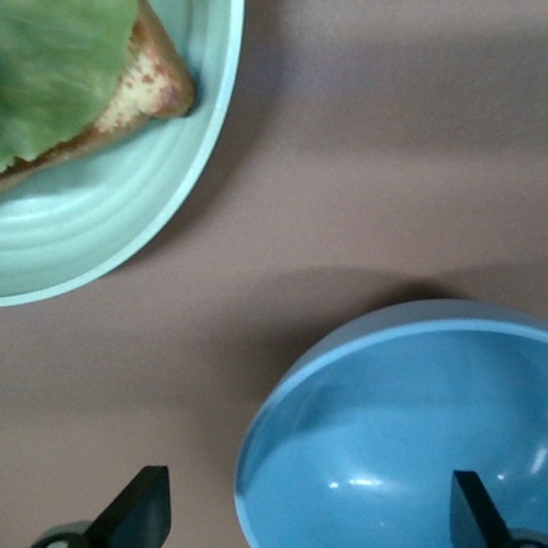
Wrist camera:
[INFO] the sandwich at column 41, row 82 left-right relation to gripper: Left
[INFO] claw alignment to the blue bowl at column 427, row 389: Right: 4.5 centimeters; up: 2.8 centimeters
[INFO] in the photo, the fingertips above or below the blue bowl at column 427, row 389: Below
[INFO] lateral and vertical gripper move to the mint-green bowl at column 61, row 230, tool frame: Left: 8.7 centimeters; up: 9.0 centimeters
